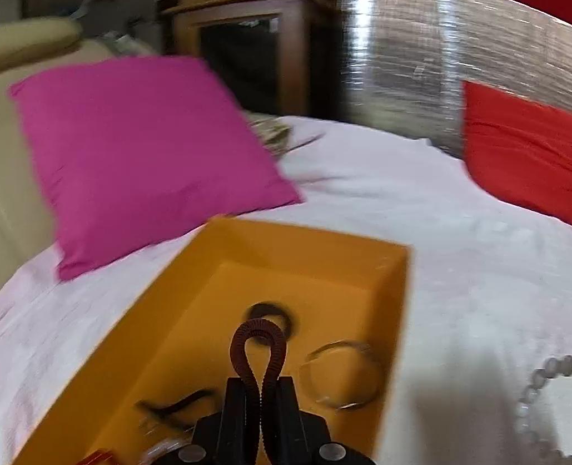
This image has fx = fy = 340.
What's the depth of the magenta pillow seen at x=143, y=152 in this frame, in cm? 42.3 cm.
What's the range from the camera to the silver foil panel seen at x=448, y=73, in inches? 35.2 in.
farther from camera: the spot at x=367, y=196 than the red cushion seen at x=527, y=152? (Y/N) N.
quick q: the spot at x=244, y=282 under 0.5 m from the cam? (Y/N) Y.
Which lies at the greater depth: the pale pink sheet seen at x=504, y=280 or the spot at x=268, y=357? The pale pink sheet seen at x=504, y=280.
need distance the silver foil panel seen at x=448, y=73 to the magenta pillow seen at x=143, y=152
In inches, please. 36.5 in.
